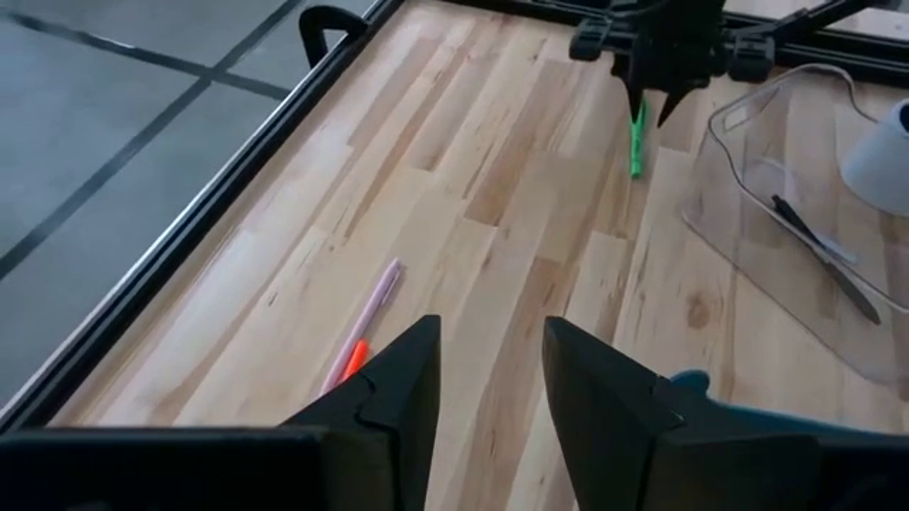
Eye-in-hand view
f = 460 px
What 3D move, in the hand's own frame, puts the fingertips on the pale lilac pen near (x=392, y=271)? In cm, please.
left: 7.2 centimetres, down: 10.2 centimetres, forward: 30.4 centimetres

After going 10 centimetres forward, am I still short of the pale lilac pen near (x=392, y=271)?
yes

